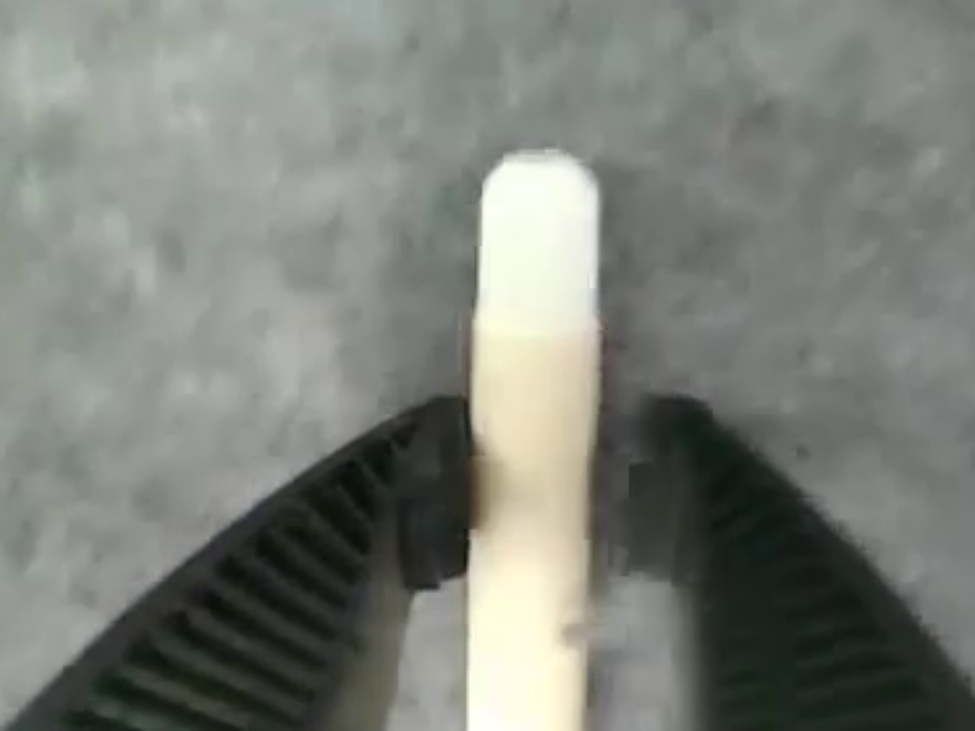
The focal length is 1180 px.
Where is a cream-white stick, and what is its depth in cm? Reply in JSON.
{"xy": [535, 286], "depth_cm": 11.4}
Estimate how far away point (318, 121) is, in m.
0.116
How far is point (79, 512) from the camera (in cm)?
12.6
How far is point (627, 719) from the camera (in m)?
0.132
